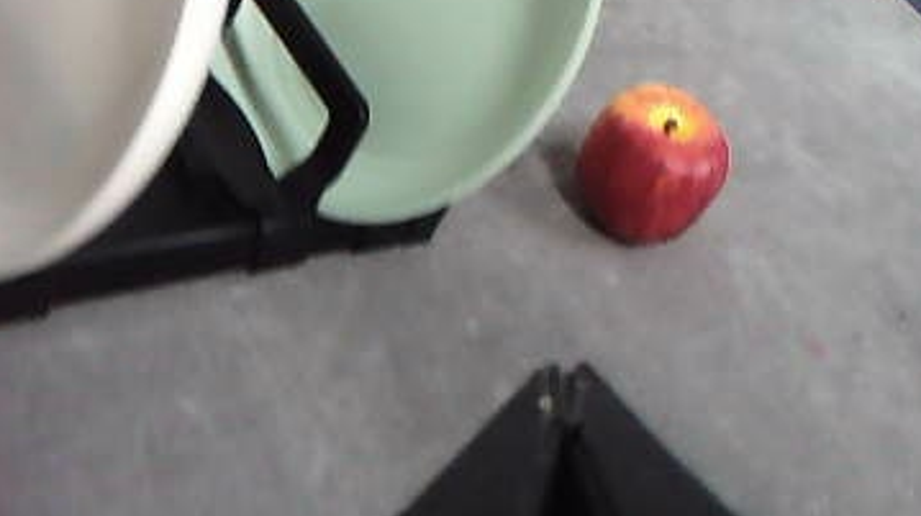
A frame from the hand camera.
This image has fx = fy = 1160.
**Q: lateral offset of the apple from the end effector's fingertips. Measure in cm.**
Right by 4.3 cm.

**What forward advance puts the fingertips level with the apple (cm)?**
Approx. 41.7 cm.

